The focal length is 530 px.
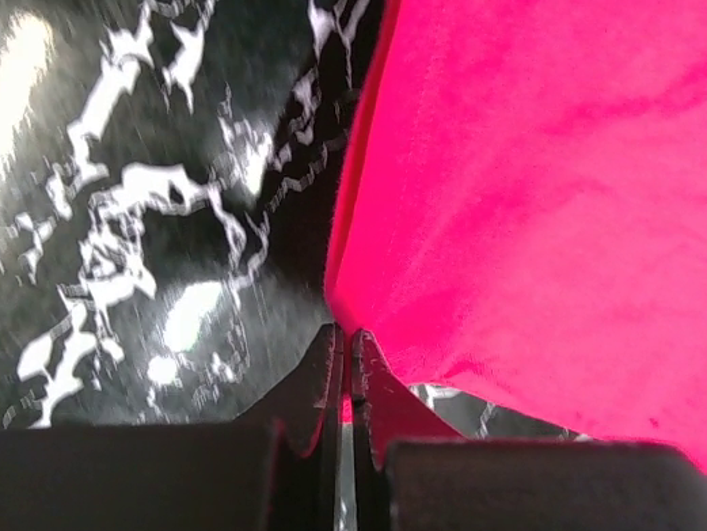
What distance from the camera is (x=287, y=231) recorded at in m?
0.184

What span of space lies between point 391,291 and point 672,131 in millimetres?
134

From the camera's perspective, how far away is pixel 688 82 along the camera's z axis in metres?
0.207

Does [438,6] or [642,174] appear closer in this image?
[438,6]

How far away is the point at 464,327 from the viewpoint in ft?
0.694

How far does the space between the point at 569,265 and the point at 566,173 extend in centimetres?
4.1

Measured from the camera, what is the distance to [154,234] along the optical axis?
16.9cm

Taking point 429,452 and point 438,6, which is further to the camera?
point 438,6

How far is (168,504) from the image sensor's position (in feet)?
0.101

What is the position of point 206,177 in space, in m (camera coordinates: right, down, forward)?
(-0.047, -0.028, 0.168)

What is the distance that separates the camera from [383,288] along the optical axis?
18.9cm

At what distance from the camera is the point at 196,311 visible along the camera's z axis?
0.183m

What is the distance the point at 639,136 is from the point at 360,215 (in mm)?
125

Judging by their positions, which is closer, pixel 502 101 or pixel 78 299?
pixel 78 299

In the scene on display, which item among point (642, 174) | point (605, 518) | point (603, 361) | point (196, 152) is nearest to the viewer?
point (605, 518)

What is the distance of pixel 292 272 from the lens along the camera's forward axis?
0.190 meters

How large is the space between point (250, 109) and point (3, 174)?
0.238ft

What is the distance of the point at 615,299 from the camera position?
0.239 metres

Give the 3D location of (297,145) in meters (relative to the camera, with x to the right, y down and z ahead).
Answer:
(-0.018, -0.039, 0.175)

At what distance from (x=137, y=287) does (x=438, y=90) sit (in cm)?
12.0

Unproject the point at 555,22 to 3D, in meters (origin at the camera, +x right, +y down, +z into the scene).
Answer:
(0.070, -0.085, 0.183)

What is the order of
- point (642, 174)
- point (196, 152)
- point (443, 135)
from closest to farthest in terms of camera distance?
point (196, 152) → point (443, 135) → point (642, 174)

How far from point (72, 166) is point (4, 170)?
0.018 meters
